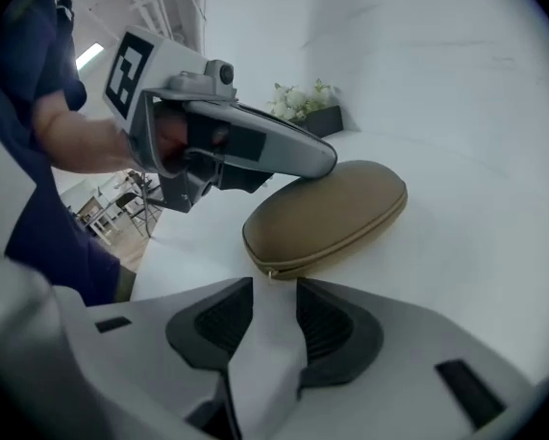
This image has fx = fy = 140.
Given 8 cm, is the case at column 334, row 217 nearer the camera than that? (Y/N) N.
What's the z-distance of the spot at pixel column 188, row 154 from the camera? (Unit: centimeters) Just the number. 11.1
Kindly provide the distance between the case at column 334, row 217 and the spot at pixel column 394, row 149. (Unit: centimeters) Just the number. 28.1
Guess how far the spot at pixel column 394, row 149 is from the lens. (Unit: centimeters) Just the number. 23.4
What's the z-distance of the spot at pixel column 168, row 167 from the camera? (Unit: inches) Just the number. 4.0
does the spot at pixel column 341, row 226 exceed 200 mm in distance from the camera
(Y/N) N.
